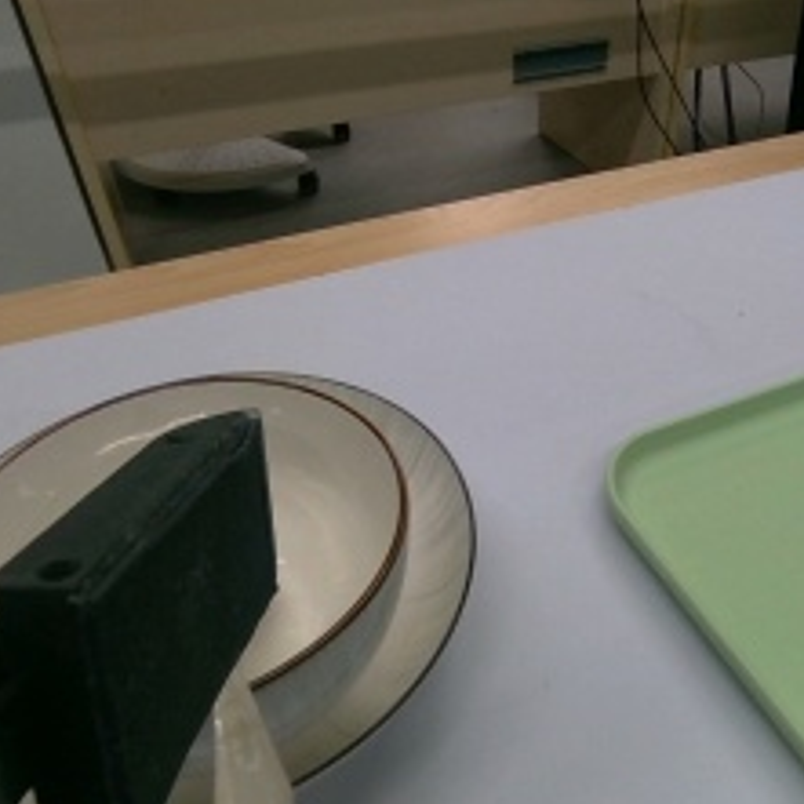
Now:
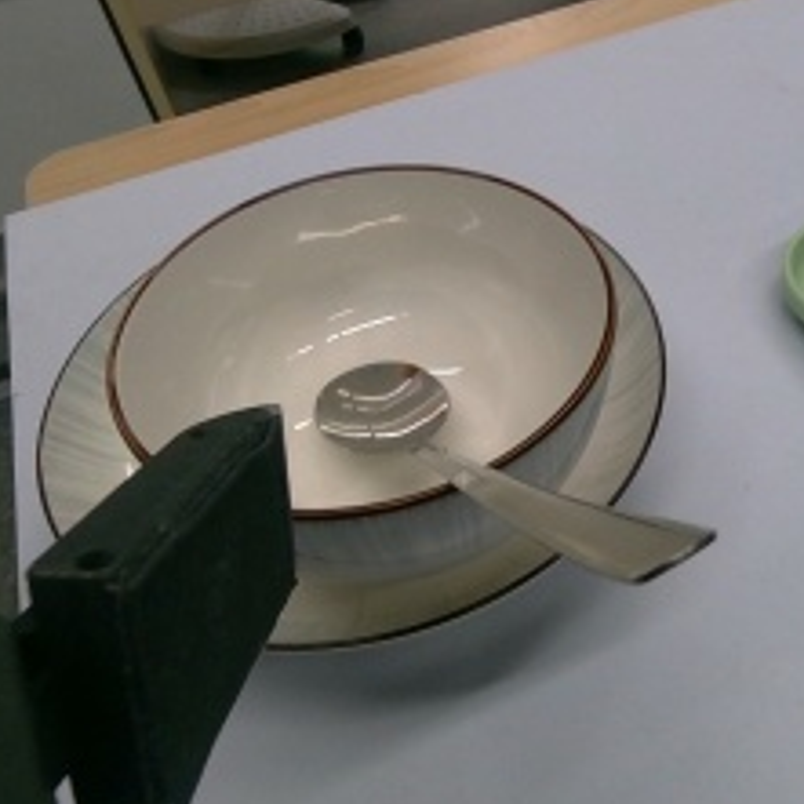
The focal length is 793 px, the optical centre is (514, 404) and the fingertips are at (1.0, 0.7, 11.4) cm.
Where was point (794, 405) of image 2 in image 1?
[602, 606]
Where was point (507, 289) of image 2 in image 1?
[333, 492]
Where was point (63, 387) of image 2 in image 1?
out of view
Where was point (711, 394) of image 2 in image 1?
[528, 592]
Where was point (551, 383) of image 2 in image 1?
[360, 584]
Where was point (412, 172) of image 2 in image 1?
[263, 385]
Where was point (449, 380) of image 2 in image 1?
[280, 570]
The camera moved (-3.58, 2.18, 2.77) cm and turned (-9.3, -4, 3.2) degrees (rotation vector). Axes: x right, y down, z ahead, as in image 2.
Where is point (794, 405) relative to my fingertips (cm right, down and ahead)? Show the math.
Match in image 1: (602, 606)
Lens distortion: small
Corrected for the turn = (602, 606) rotated by (9.3, 4, -3.2) degrees = (663, 468)
Disparity in x = 663 − 794 = -131 px
Pixels from centre = 663 − 514 = 149 px
Depth = (focal length × move right − pixels from centre × move ahead) ÷ disparity = (793 × (-3.58) − 149 × 2.77) ÷ (-131) = (-2838.94 − 412.73) ÷ (-131) = -3251.67 ÷ (-131) = 24.8 cm
Right of the camera = (x − centre x) × depth ÷ focal length = (794 − 514) × 24.8 ÷ 793 = 8.8 cm
Down from the camera = (y − centre y) × depth ÷ focal length = (405 − 404) × 24.8 ÷ 793 = 0.0 cm
Offset = (right, down, depth) − fingertips = (8.8, 0.0, 24.8) − (1.0, 0.7, 11.4) = (7.8, -0.7, 13.4) cm
Between the fingers? no
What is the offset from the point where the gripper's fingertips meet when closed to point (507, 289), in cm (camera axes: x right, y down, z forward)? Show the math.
Match in image 1: (333, 492)
Lens distortion: small
Corrected for the turn = (333, 492) rotated by (9.3, 4, -3.2) degrees = (393, 371)
Disparity in x = 393 − 507 = -114 px
Pixels from centre = 393 − 514 = -121 px
Depth = (focal length × move right − pixels from centre × move ahead) ÷ disparity = (793 × (-3.58) − (-121) × 2.77) ÷ (-114) = (-2838.94 − (-335.17)) ÷ (-114) = -2503.77 ÷ (-114) = 22.0 cm
Right of the camera = (x − centre x) × depth ÷ focal length = (507 − 514) × 22.0 ÷ 793 = -0.2 cm
Down from the camera = (y − centre y) × depth ÷ focal length = (289 − 404) × 22.0 ÷ 793 = -3.2 cm
Offset = (right, down, depth) − fingertips = (-0.2, -3.2, 22.0) − (1.0, 0.7, 11.4) = (-1.2, -3.9, 10.6) cm
Between the fingers? no
